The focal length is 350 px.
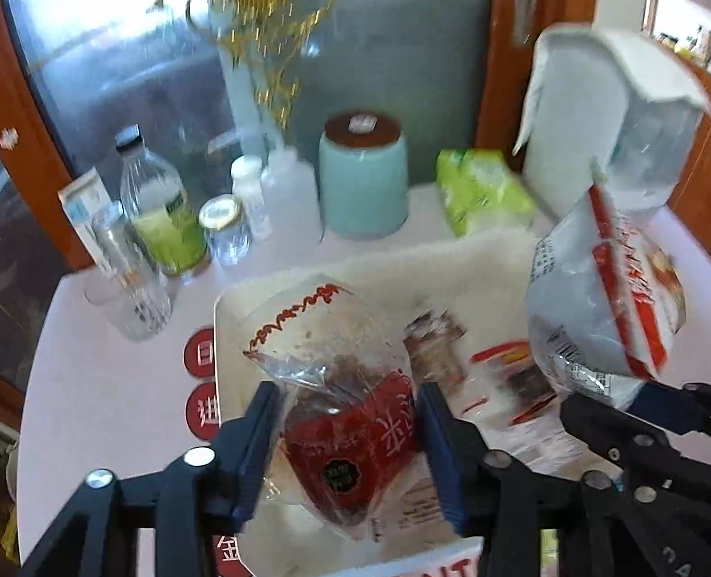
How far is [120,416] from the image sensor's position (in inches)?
11.61

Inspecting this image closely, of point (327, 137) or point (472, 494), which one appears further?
point (327, 137)

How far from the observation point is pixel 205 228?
1.260 ft

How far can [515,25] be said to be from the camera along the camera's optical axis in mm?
349

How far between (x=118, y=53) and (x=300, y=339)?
0.405 m

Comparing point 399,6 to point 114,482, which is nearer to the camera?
point 114,482

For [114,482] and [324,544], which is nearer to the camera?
[114,482]

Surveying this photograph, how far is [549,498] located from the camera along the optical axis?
6.3 cm

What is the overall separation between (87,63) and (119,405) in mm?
398

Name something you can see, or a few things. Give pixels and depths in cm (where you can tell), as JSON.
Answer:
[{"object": "pink counter", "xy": [105, 400], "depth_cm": 30.6}, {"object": "white storage box", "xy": [614, 127], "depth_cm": 28.0}, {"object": "small jar", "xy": [225, 230], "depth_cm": 39.1}, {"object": "white-and-red snack pack", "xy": [596, 310]}, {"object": "white tray", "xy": [231, 326]}, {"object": "green tissue pack", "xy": [482, 190], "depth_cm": 39.0}]

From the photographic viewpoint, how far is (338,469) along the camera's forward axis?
0.092 metres

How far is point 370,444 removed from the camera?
9.5 cm

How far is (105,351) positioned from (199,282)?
15.3cm

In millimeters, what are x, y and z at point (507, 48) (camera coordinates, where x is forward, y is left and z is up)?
(375, -215, 339)

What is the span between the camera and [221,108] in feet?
1.204

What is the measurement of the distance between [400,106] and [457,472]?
0.475 meters

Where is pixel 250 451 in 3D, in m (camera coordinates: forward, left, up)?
(0.080, 0.026, -0.041)

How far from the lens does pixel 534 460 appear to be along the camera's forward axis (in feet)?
0.730
